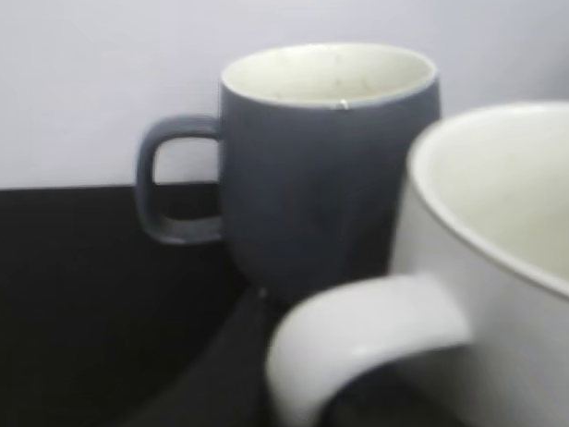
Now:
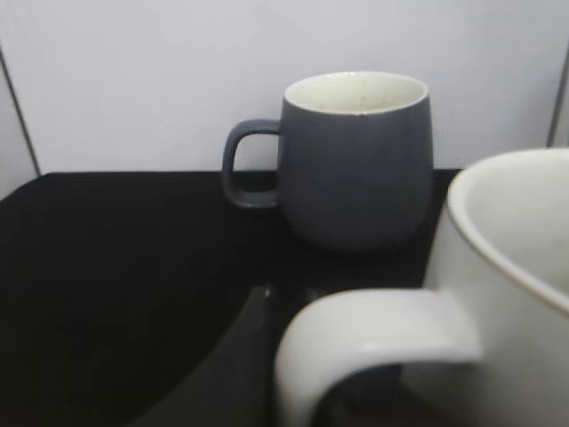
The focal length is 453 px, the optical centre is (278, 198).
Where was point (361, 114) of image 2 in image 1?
[339, 105]
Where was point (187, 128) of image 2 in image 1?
[98, 126]
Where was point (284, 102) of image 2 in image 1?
[223, 89]
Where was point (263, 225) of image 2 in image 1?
[203, 265]
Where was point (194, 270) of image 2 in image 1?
[90, 353]
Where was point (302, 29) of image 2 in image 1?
out of view
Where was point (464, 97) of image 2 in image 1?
[464, 79]
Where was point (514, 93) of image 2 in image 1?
[527, 73]
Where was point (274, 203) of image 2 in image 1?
[217, 236]
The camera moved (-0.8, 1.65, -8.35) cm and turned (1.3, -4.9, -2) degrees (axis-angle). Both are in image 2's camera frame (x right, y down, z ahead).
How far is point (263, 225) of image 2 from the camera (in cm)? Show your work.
In image 1: (203, 265)
Lens distortion: small
Corrected for the turn = (203, 265) rotated by (-1.3, 4.9, 2) degrees = (240, 273)
Disparity in y = 273 - 225 = 48 px
Pixels from centre = 273 - 198 = 75 px
Depth = (focal length * move down - pixels from centre * move ahead) / disparity = (453 * 1.65 - 75 * (-8.35)) / 48 = (747.45 - (-626.25)) / 48 = 1373.7 / 48 = 28.6 cm
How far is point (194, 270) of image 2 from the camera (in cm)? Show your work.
In image 1: (90, 353)
Lens distortion: small
Corrected for the turn = (90, 353) rotated by (-1.3, 4.9, 2) degrees = (127, 354)
Disparity in y = 354 - 270 = 84 px
Pixels from centre = 354 - 198 = 156 px
Depth = (focal length * move down - pixels from centre * move ahead) / disparity = (453 * 1.65 - 156 * (-8.35)) / 84 = (747.45 - (-1302.6)) / 84 = 2050.05 / 84 = 24.4 cm
